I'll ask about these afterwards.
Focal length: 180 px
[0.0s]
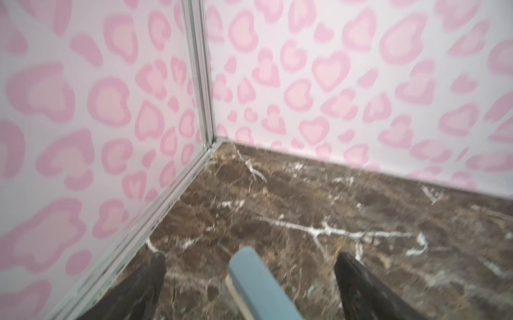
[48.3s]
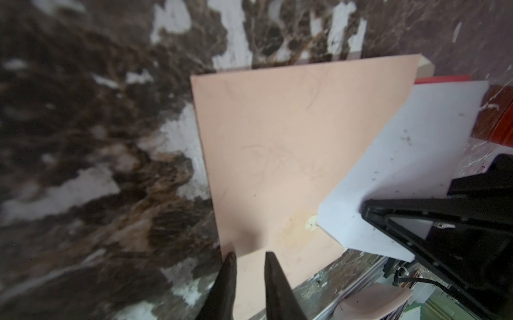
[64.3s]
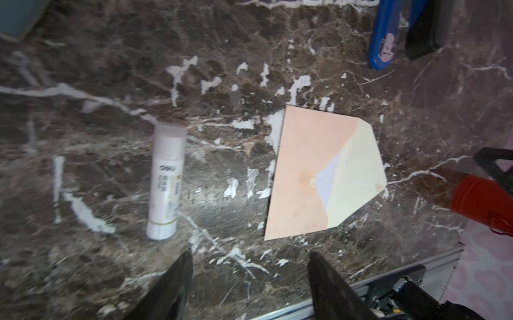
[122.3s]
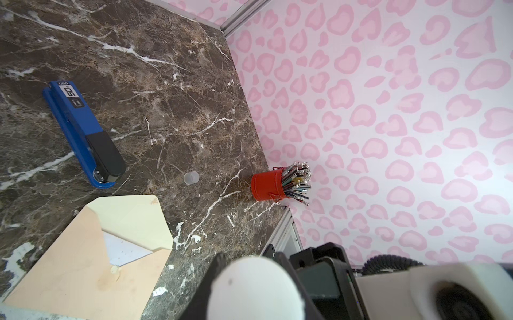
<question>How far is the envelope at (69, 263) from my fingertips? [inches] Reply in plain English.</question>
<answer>11.5 inches from the fingertips.</answer>
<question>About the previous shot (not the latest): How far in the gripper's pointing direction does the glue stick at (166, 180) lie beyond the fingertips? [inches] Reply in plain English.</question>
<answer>Roughly 2.6 inches.</answer>
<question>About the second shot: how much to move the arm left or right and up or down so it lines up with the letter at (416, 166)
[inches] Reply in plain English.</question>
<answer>Needs 4.1 inches to the right and 1.4 inches up to point at the letter at (416, 166).</answer>
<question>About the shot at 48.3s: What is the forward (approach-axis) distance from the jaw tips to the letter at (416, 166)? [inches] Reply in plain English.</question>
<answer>The letter at (416, 166): 1.4 inches.</answer>
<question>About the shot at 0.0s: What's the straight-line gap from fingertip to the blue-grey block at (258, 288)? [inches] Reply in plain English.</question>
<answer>My estimate: 4.5 inches.</answer>
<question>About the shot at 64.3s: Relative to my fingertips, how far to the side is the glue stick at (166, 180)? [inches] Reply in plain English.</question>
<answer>Close to 2.7 inches to the left.</answer>
